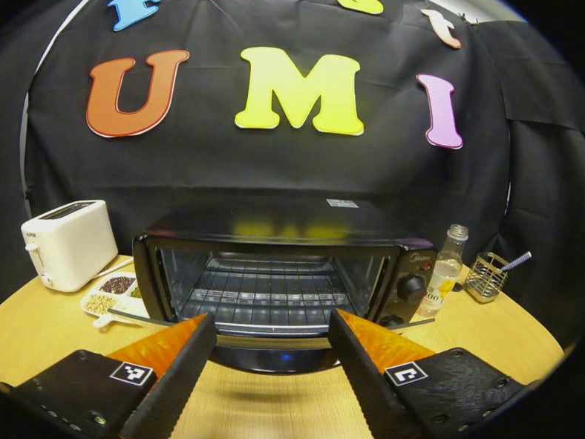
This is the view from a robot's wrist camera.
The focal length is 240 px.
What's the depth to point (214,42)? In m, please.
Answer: Approximately 0.455 m.
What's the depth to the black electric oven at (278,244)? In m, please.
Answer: Approximately 0.215 m.
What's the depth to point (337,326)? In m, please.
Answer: Approximately 0.136 m.
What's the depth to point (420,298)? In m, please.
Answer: Approximately 0.245 m.
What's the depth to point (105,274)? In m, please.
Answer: Approximately 0.398 m.
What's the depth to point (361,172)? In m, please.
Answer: Approximately 0.606 m.
